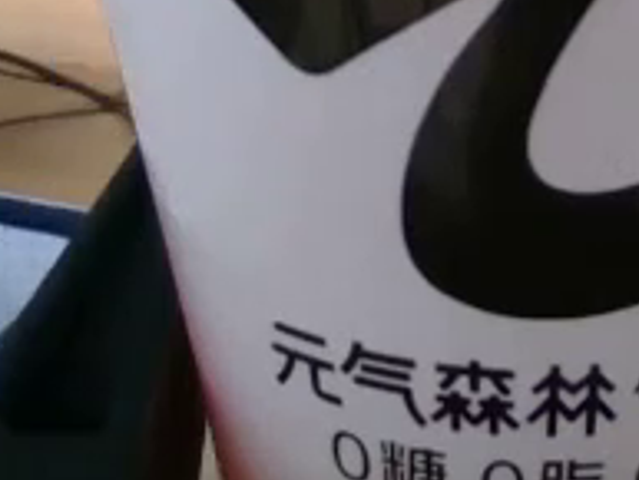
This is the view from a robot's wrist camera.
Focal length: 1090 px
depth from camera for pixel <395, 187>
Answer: 6.7 centimetres from the camera.
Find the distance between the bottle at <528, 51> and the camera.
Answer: 6.0 centimetres or so.
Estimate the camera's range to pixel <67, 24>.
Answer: 66.2 centimetres, roughly.
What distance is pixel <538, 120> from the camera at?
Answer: 6.2 centimetres, roughly.
